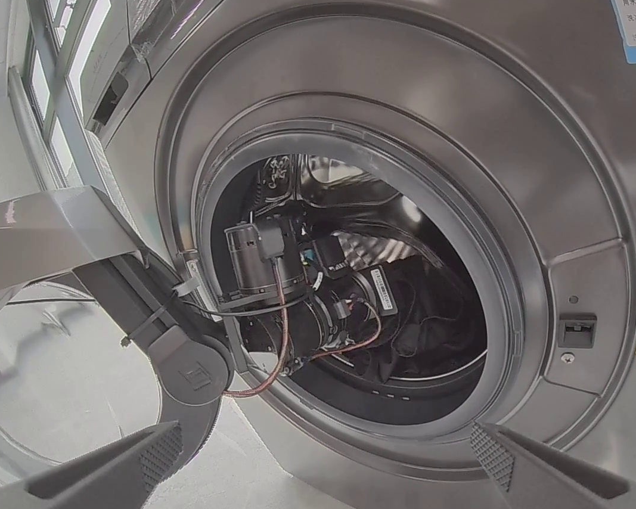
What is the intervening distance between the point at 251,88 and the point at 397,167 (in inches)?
4.68

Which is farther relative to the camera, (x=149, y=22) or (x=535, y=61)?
(x=149, y=22)

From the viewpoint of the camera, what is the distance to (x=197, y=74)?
21.8 centimetres

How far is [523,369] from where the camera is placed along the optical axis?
0.179 metres

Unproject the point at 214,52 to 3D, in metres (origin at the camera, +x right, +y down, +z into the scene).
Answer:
(-0.075, -0.149, 0.198)

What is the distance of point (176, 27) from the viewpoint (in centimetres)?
19.9

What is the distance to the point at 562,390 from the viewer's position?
0.165 metres

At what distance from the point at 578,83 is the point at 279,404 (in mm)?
467

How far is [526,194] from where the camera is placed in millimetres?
139

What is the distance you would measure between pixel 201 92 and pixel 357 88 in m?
0.140

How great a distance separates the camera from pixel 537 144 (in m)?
0.123

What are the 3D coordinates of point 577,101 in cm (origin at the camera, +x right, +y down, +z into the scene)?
(11.2, -6.8, 10.2)

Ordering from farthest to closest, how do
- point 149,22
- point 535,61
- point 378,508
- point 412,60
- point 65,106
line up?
point 65,106, point 378,508, point 149,22, point 412,60, point 535,61

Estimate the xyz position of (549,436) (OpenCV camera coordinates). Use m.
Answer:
(0.182, 0.141, 0.183)

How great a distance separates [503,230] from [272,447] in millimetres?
598

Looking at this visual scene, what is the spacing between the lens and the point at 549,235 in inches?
5.51

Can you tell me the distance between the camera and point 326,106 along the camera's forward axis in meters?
0.181

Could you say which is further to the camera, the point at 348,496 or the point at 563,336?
the point at 348,496

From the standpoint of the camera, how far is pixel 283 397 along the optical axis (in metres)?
0.409

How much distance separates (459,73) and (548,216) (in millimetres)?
84

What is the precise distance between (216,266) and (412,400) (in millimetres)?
272

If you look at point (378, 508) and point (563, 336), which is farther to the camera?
point (378, 508)

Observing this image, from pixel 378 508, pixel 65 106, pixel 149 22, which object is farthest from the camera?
pixel 65 106
